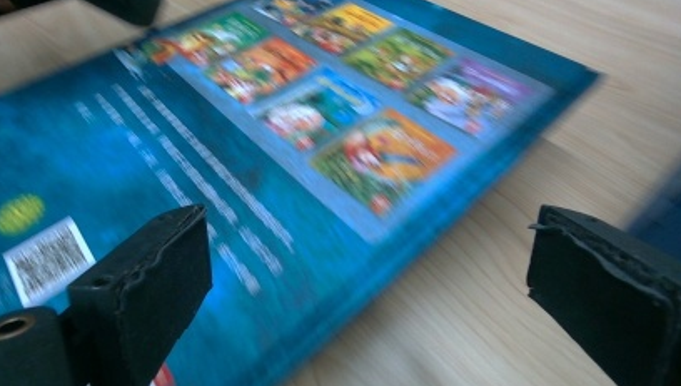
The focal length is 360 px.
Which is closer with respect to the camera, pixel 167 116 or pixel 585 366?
pixel 585 366

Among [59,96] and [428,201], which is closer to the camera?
[428,201]

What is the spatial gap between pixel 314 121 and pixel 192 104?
0.211ft

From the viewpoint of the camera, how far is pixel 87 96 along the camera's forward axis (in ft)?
0.623

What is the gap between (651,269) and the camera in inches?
2.41

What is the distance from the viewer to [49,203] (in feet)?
0.487

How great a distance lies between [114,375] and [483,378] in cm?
13.9

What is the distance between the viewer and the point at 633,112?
0.793 ft

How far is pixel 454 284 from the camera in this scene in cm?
17.2

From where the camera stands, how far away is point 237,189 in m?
0.149

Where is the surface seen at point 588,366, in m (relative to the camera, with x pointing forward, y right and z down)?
(0.151, 0.103, 0.072)

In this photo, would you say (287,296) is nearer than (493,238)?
Yes

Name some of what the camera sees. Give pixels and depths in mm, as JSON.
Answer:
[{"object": "book", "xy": [234, 162], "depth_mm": 158}]

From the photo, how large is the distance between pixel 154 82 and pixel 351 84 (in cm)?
10.7

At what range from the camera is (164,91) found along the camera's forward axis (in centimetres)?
19.0

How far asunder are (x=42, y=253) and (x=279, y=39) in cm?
16.1

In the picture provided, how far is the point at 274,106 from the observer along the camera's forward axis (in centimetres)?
18.0

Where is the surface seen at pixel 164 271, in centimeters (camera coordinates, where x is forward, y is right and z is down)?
(6.9, -3.4, 1.5)
